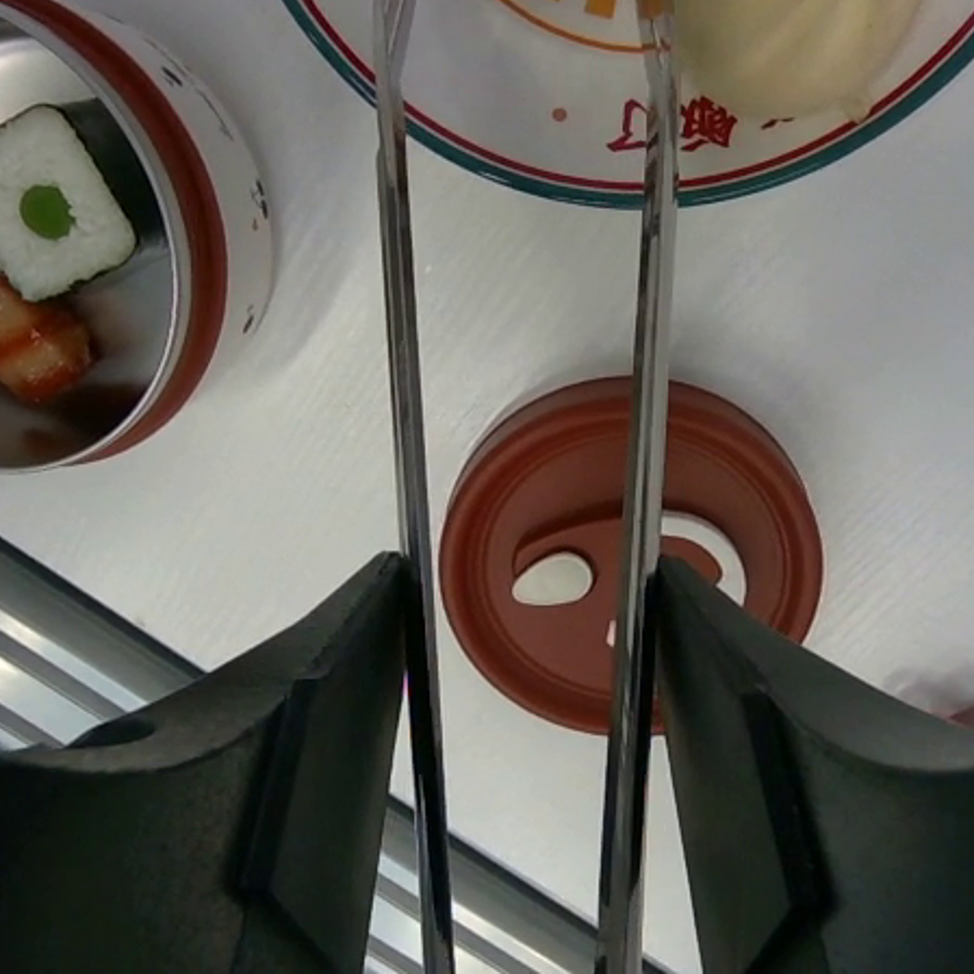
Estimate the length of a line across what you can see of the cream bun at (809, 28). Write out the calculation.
Physical size ≈ 4.9 cm
Endpoints: (677, 28), (912, 28)
Apparent size = 912 - 677 = 235 px
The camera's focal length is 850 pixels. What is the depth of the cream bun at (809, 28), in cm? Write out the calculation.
Depth = focal length · physical size / apparent size = 850 · 4.9 / 235 = 17.7 cm
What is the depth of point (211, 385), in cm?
25.8
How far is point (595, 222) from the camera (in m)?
0.233
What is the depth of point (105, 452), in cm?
21.3
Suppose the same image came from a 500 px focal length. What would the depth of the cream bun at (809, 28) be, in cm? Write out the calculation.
Depth = focal length · physical size / apparent size = 500 · 4.9 / 235 = 10.4 cm
